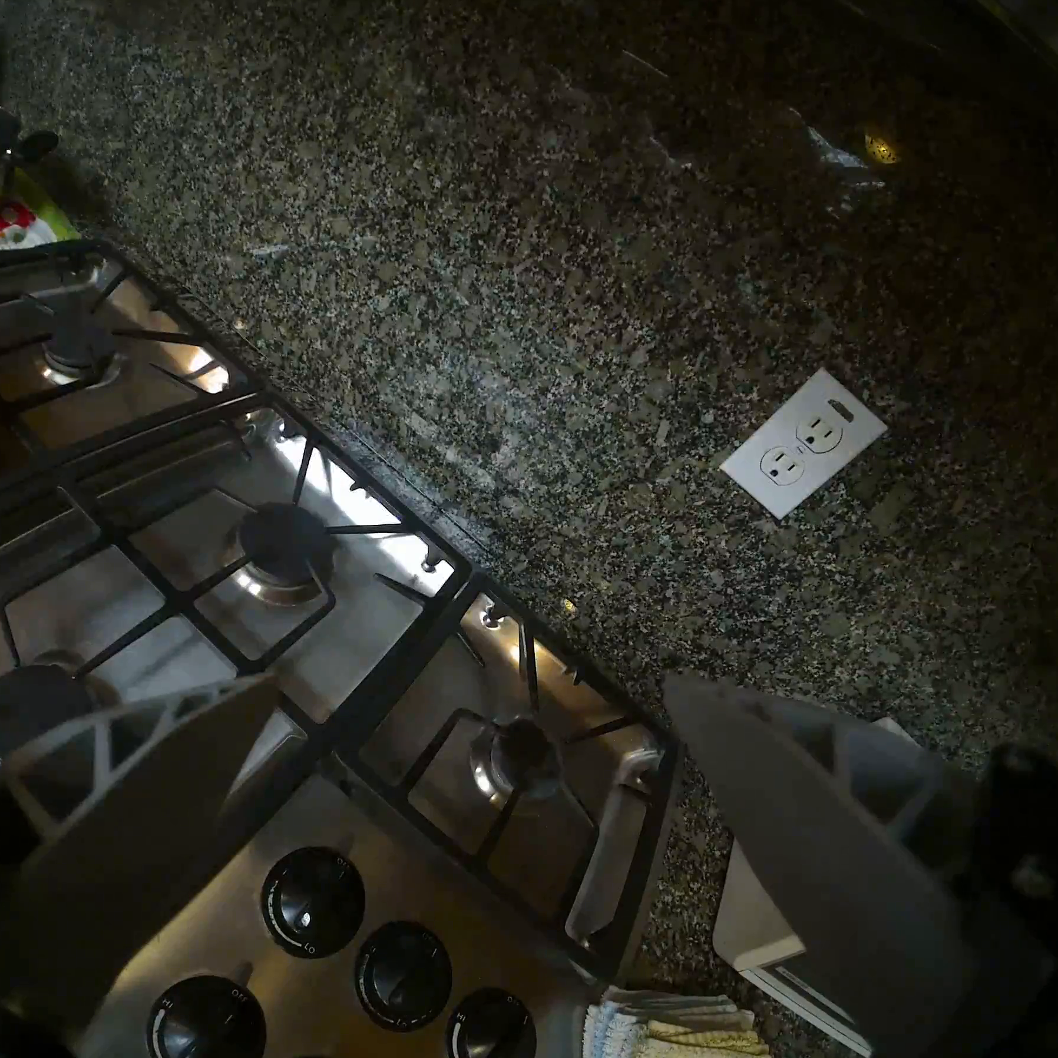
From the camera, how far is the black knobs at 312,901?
In camera coordinates, the black knobs at 312,901 has a depth of 13.4 inches.

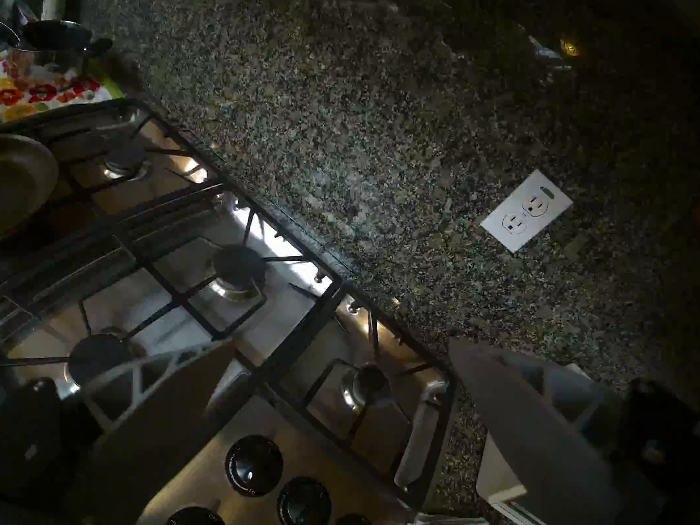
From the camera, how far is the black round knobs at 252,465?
In camera coordinates, the black round knobs at 252,465 has a depth of 13.3 inches.

